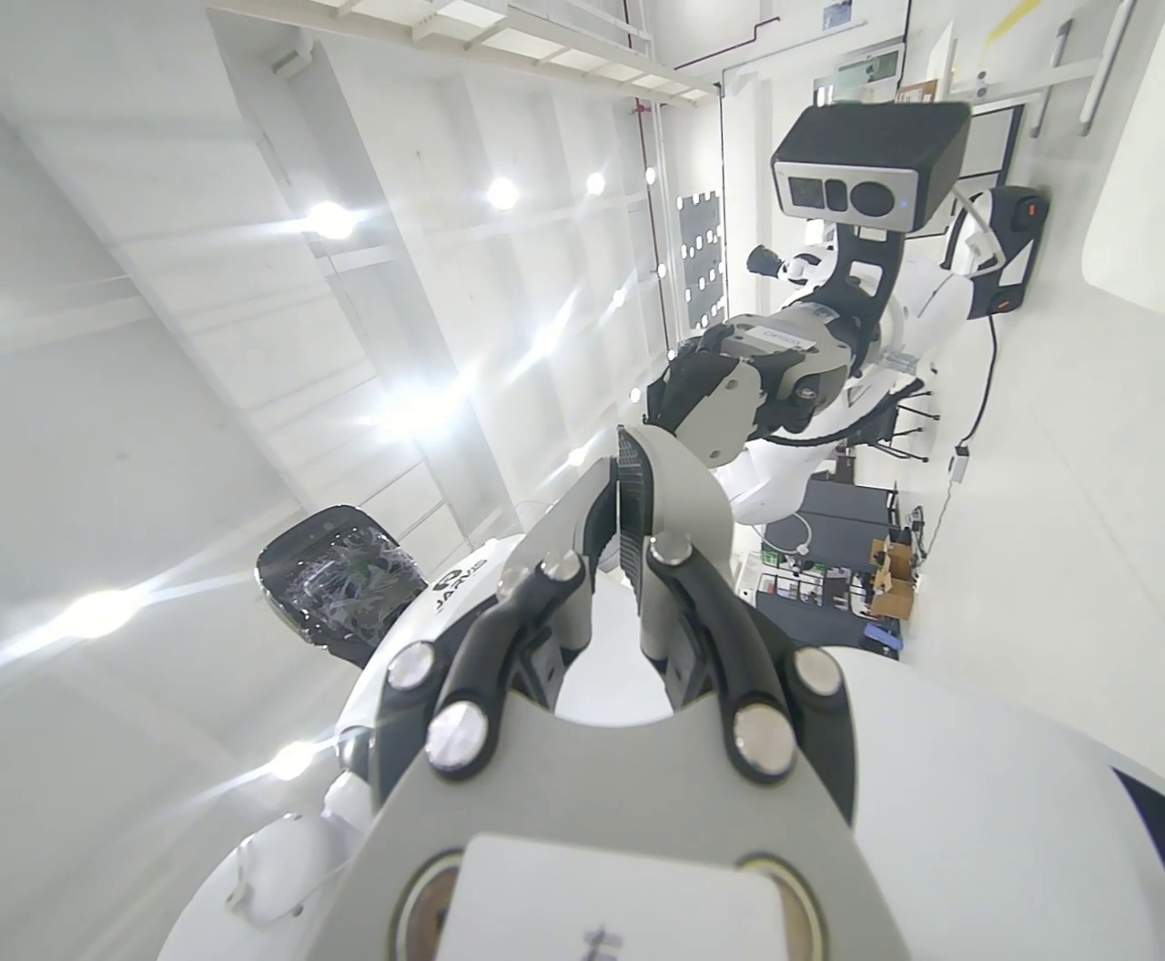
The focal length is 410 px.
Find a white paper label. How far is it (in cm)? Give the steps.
Pixel: (523, 899)
Opposite edges: (453, 897), (779, 897)
Size in pixels = 779 - 453 = 326 px
Real size ≈ 3.5 cm
Distance = focal length * real size / size in pixels = 410 * 3.5 / 326 = 4.4 cm
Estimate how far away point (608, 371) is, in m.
6.930
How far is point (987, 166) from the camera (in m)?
2.481
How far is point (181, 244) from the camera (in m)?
3.115
